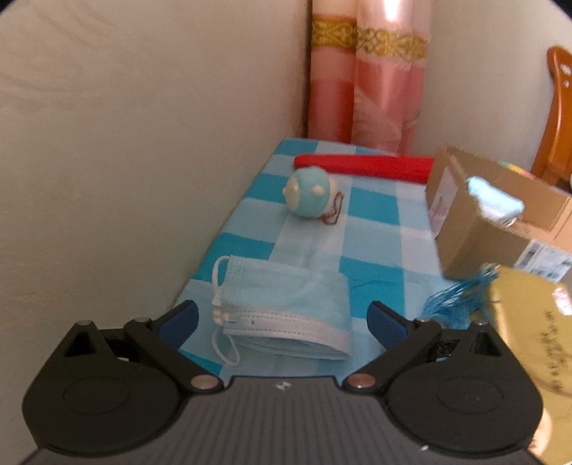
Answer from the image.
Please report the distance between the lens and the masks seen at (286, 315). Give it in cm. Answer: 13.7 cm
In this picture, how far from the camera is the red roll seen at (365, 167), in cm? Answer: 31.1 cm
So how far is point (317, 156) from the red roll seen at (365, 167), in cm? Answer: 6.2 cm
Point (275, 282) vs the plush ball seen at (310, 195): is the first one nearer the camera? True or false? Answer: True
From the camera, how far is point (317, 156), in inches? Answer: 12.8 in
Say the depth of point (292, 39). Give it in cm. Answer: 32.3 cm
